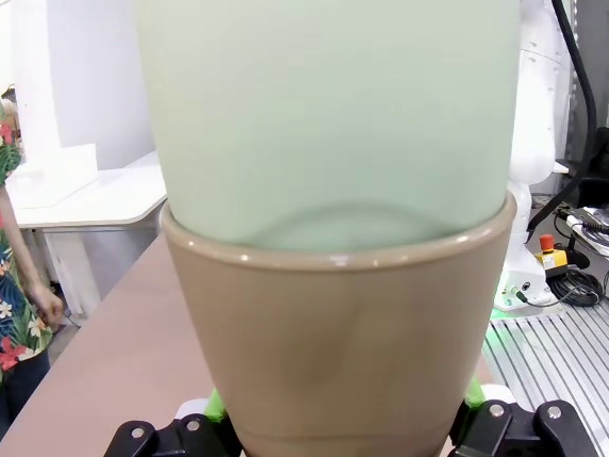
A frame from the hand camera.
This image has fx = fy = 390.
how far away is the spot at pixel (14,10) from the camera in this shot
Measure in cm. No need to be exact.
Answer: About 126 cm.
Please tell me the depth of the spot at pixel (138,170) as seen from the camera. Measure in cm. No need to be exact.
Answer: About 153 cm.
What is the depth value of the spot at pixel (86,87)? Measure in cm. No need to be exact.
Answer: About 174 cm.
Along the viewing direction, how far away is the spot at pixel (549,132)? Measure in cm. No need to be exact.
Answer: About 60 cm.
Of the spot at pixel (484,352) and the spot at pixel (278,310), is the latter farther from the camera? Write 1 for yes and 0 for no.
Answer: 0
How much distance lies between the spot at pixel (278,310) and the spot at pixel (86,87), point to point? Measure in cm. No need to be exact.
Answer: About 218 cm.
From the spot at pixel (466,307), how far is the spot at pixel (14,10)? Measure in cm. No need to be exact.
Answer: About 216 cm.
